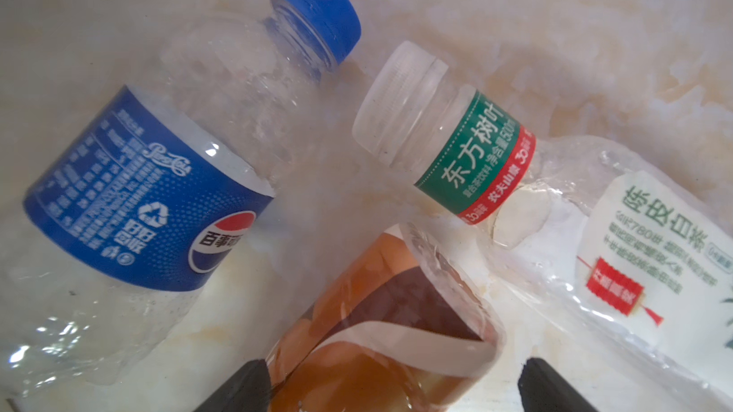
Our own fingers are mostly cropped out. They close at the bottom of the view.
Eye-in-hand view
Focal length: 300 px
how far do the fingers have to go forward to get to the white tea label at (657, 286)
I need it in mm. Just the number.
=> 12
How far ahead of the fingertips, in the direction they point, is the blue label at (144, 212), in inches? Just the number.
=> 0.6
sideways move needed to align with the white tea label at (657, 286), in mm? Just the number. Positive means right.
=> 85
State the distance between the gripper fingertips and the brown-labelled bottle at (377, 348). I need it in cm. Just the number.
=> 1.4
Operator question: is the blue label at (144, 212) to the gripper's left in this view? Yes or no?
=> Yes.
